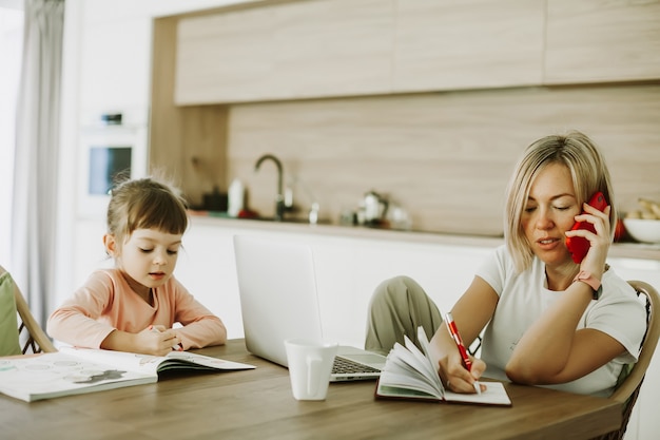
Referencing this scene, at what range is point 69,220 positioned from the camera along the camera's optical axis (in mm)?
5012

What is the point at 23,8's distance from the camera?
4.86m

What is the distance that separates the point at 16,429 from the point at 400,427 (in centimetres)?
54

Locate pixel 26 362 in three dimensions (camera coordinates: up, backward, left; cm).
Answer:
(-26, -147, 56)

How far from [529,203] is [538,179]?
0.06 m

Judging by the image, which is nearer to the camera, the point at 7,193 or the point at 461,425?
the point at 461,425

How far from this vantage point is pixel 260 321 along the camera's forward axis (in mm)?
1674

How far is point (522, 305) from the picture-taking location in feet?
6.19

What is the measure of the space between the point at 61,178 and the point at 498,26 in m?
2.99

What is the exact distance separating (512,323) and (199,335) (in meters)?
0.74

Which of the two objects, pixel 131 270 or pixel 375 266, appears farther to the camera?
pixel 375 266

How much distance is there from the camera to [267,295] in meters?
1.64

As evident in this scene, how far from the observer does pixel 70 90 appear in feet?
16.5

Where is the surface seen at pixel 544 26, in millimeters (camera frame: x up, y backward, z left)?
(799, -3285, -889)

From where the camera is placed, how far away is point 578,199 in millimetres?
1774

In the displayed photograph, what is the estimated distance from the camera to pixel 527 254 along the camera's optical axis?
74.6 inches

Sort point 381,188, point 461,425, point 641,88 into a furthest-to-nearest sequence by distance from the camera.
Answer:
point 381,188, point 641,88, point 461,425

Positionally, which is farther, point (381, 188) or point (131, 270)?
point (381, 188)

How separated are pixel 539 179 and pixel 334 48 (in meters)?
2.38

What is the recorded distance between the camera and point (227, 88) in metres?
4.52

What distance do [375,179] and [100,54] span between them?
6.36 ft

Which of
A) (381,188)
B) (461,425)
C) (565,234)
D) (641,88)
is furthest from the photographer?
(381,188)

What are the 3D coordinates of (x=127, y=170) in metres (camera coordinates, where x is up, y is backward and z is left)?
(0.29, -4.68, 1.20)
